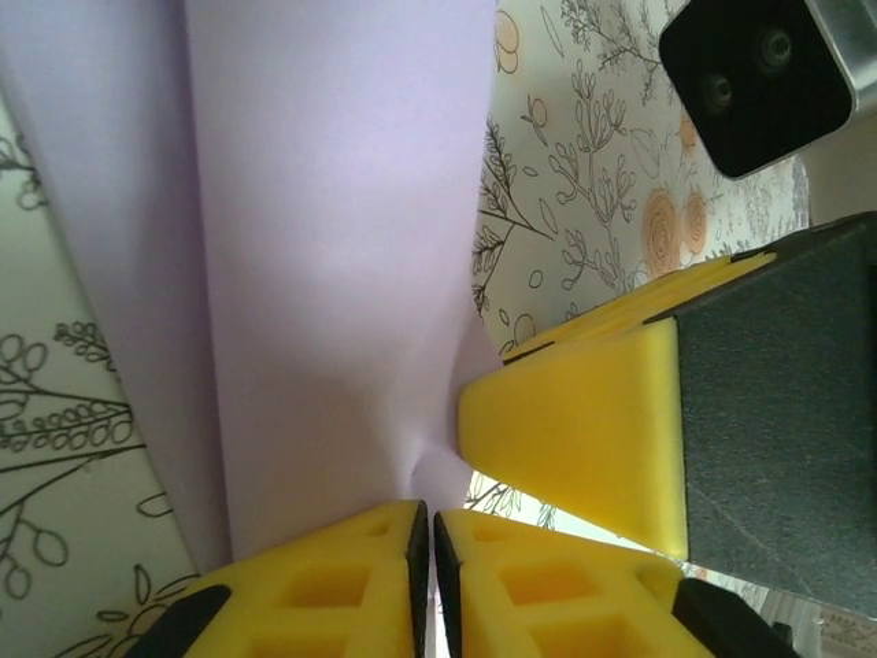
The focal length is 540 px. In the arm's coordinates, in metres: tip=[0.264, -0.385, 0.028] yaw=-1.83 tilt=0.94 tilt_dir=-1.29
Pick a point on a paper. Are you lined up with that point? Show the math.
Paper: at (339, 110)
Spot straight below the gripper: (453, 525)
Error right in the picture ≈ -0.017 m
Error up in the picture ≈ 0.070 m
Picture right, in the arm's axes = (cos(yaw), sin(yaw)) = (cos(-1.83), sin(-1.83)) = (-0.256, -0.967)
Picture up, in the arm's axes = (-sin(yaw), cos(yaw)) = (0.967, -0.256)
Move = error right * picture right + error up * picture up = -0.017 * (-0.256, -0.967) + 0.070 * (0.967, -0.256) = (0.072, -0.001) m
New position = tip + move = (0.264, -0.385) + (0.072, -0.001) = (0.336, -0.386) m
Distance to move = sqrt(0.072^2 + (-0.001)^2) = 0.072 m
Lined up (within 0.02 m)? 0.072 >= 0.02, so no
